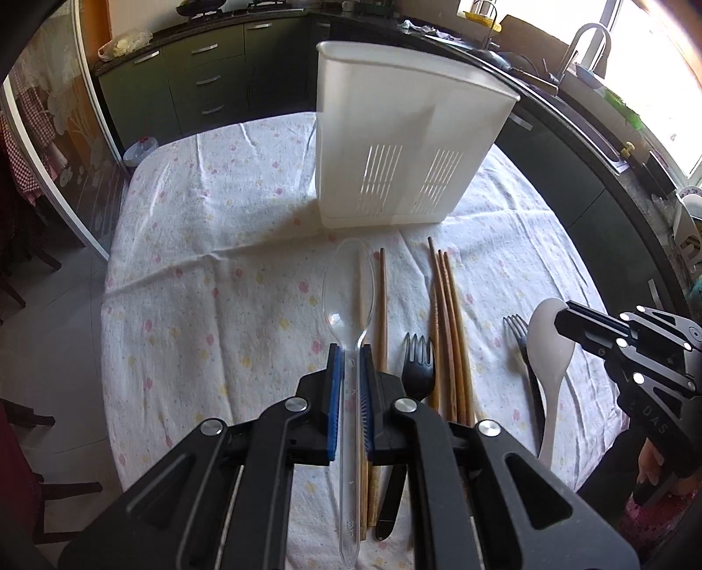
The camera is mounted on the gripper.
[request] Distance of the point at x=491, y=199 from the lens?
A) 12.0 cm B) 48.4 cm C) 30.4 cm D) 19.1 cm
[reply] C
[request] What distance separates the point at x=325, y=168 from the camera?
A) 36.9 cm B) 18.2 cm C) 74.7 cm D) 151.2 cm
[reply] B
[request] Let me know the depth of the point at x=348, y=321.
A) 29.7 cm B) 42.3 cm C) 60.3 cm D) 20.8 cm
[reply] D
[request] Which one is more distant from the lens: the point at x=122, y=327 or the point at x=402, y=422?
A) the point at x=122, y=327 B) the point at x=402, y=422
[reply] A
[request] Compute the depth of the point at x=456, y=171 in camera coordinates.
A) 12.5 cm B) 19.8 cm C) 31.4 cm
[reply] B
